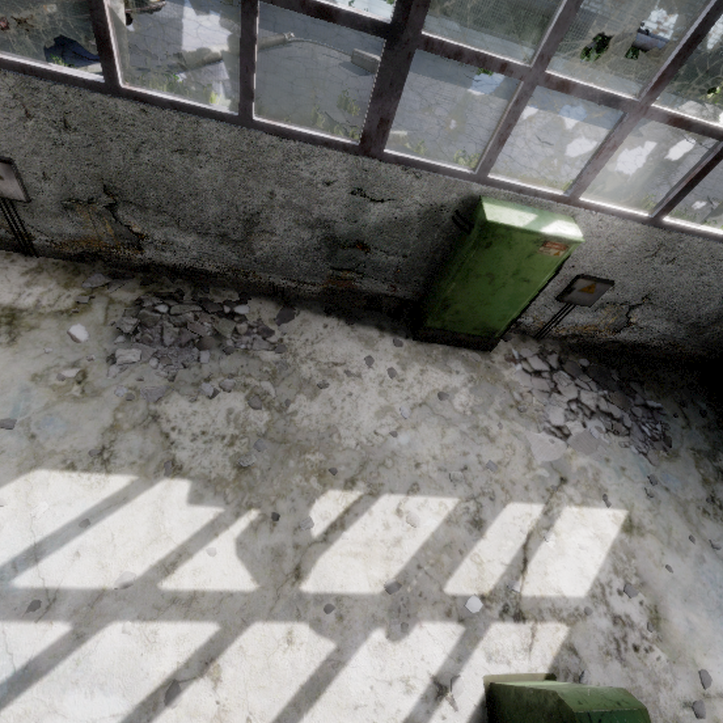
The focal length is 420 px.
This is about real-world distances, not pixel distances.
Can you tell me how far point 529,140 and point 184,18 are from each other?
10613 mm

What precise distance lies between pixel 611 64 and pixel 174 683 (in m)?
26.5

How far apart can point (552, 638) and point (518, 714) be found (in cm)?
117

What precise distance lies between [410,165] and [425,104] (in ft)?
30.0

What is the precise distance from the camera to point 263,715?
4.01 m

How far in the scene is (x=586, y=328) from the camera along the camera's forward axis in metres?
7.43

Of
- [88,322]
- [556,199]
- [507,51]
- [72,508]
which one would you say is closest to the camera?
[72,508]

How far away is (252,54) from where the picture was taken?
387 centimetres

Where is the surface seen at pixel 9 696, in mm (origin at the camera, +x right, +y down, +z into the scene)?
(-2928, 2774, 3672)

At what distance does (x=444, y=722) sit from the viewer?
14.2 ft

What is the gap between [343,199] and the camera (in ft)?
17.0

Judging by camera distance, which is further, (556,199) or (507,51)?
(507,51)

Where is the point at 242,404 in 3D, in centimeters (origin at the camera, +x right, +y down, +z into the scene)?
(-155, 54, 555)

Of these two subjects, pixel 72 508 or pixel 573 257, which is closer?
pixel 72 508

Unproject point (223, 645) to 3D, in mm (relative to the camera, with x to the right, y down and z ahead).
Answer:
(-1326, 2712, 4198)

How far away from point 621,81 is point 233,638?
82.1ft

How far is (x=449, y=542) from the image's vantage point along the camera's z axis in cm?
526

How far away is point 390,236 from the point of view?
568 cm

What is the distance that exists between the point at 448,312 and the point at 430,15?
1761cm

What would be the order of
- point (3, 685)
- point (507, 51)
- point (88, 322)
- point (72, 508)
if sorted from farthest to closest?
point (507, 51) → point (88, 322) → point (72, 508) → point (3, 685)

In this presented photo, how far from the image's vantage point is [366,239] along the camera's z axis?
5718mm

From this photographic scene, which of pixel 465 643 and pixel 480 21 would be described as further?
pixel 480 21

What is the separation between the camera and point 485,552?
5.31 meters
